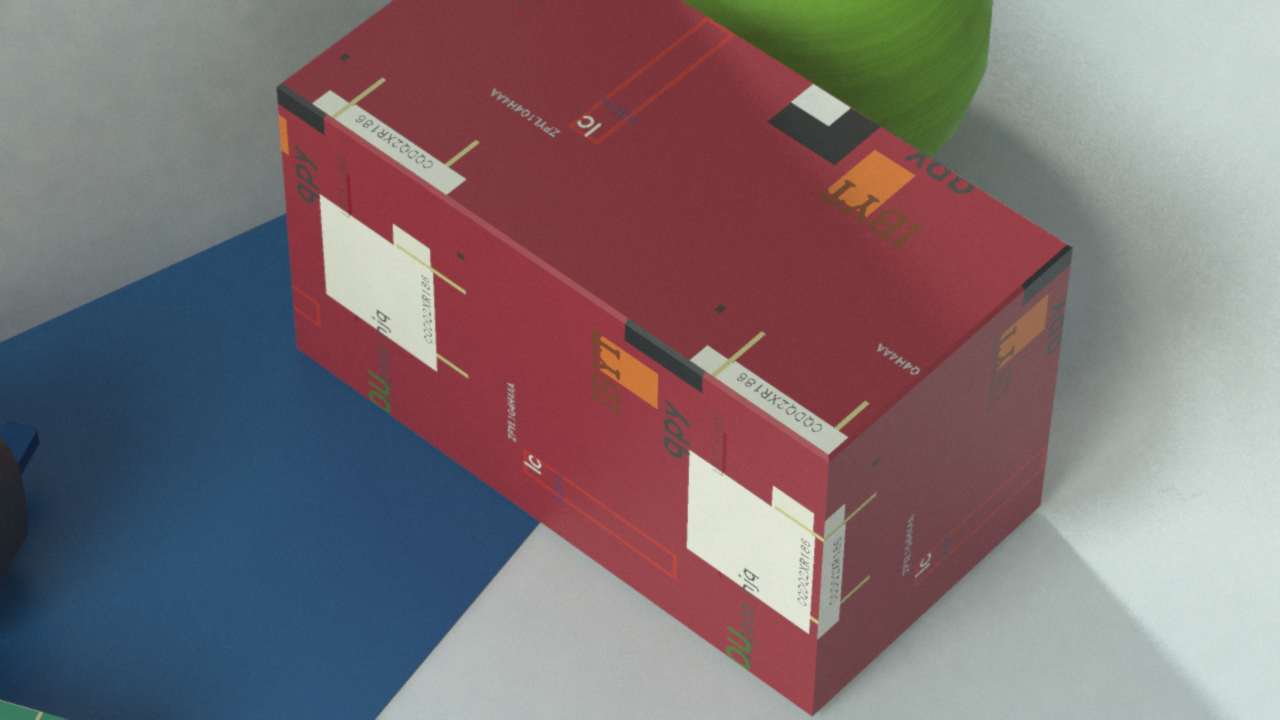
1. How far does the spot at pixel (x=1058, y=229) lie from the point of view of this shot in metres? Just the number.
0.842
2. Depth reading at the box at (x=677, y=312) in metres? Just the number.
0.729
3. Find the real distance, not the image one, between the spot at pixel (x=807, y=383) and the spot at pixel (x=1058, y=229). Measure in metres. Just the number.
0.137
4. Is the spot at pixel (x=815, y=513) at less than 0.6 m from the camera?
Nope.
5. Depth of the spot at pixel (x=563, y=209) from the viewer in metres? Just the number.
0.744
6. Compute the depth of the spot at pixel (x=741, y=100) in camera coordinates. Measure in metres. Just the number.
0.762
